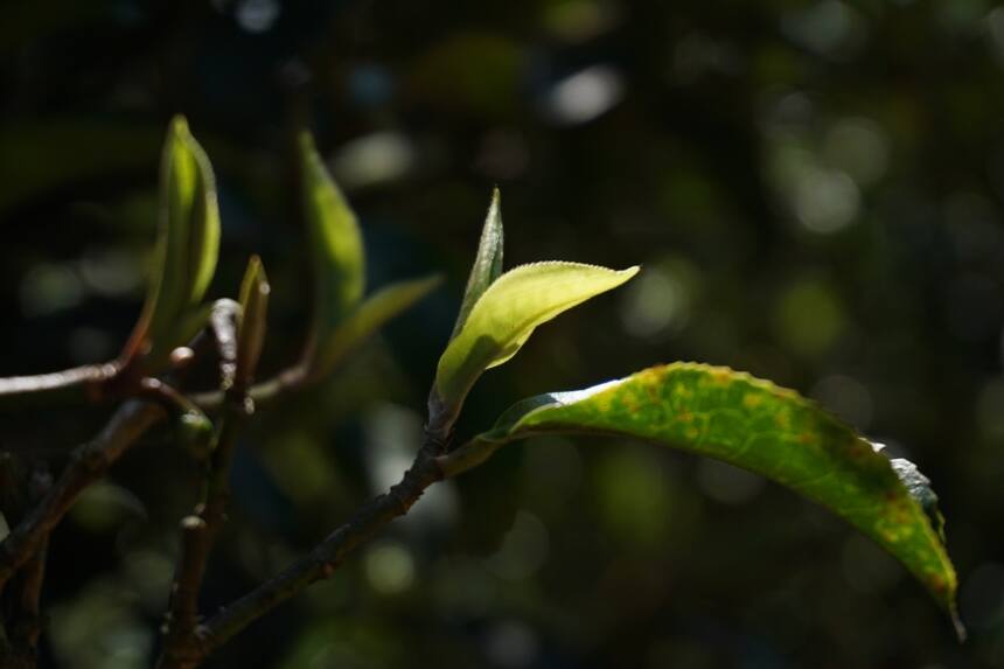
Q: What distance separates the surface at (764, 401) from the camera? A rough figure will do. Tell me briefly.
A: Maybe 27 cm.
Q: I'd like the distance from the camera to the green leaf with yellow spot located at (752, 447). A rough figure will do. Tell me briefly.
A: About 28 cm.
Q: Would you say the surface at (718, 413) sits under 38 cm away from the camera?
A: yes
